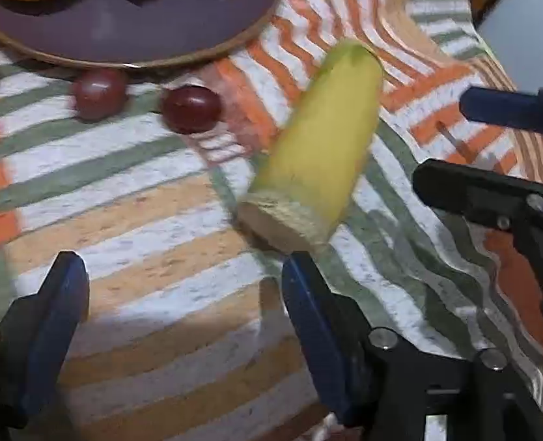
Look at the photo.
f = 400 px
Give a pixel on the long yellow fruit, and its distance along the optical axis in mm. (315, 154), 141 millimetres
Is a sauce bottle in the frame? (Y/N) N
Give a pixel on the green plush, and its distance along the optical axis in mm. I don't see any green plush in this image.
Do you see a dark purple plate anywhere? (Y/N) Y
